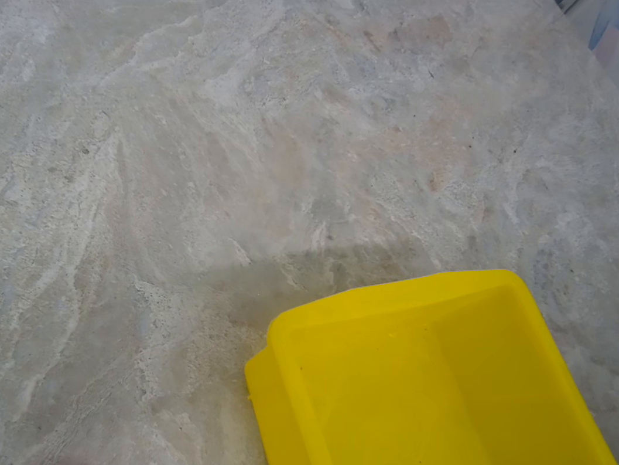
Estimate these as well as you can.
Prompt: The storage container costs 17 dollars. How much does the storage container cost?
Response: The storage container costs 17 dollars.

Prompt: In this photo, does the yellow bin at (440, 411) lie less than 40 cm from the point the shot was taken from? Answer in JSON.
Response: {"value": true}

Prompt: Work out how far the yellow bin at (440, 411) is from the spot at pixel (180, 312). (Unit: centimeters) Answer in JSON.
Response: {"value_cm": 19.3}

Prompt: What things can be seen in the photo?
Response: a yellow bin, a stone-patterned surface

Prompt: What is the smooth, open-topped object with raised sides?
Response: a plastic bin

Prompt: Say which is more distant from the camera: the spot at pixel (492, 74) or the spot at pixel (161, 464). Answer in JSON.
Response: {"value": "spot at pixel (492, 74)"}

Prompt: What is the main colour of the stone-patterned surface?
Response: The surface is mostly grey.

